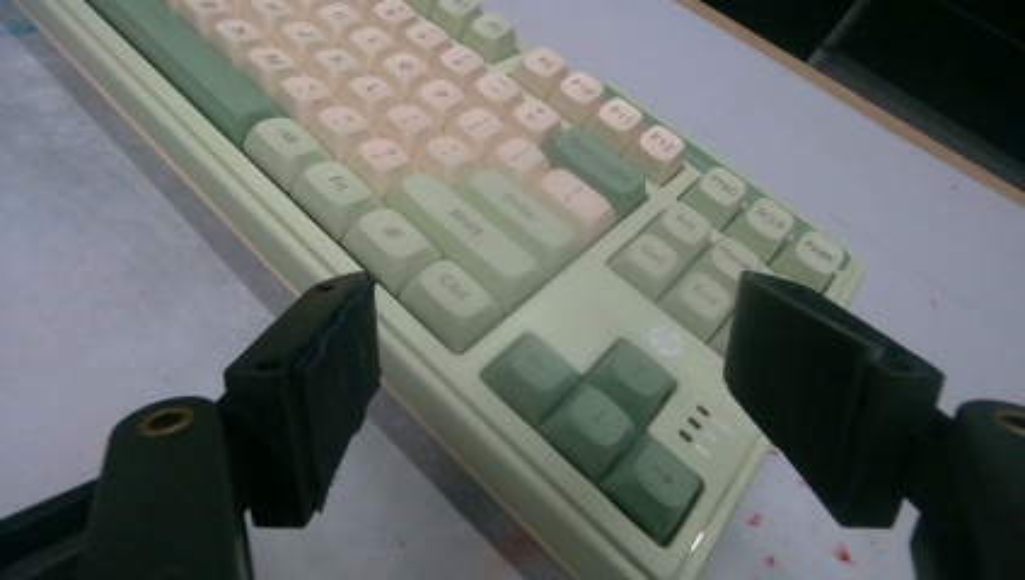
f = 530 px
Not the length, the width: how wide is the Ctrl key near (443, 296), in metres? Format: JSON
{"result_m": 0.022}
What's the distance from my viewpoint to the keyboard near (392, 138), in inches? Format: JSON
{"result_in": 6.7}
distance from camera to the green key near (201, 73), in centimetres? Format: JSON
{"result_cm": 16.3}
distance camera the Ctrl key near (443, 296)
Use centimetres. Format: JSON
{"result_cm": 13.4}
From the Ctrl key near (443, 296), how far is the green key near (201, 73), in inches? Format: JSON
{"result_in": 4.3}
